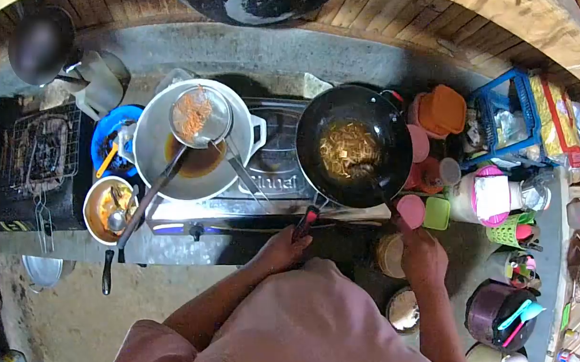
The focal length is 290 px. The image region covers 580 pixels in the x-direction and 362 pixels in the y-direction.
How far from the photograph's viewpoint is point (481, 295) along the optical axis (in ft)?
2.884

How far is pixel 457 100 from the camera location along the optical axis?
81.2 cm

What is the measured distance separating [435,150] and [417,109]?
184 mm

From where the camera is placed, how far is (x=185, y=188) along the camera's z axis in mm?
689

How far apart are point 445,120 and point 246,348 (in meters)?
0.877

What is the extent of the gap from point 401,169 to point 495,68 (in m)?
0.489

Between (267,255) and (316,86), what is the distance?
1.892ft

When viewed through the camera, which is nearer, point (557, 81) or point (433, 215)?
point (557, 81)

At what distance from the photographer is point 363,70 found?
869 millimetres

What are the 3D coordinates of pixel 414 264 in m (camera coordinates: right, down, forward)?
(0.233, 0.157, 0.500)

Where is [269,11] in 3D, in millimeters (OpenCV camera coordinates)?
(-47, -296, 447)

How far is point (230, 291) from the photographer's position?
50.1cm

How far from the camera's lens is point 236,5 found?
1.353 ft

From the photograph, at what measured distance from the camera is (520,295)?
0.761 metres

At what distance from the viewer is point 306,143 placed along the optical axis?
68.3 cm

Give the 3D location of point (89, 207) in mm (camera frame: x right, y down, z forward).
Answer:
(-608, 55, 720)

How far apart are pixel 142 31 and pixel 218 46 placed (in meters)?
0.224

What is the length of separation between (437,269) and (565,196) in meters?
0.829

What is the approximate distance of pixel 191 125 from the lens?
651 mm
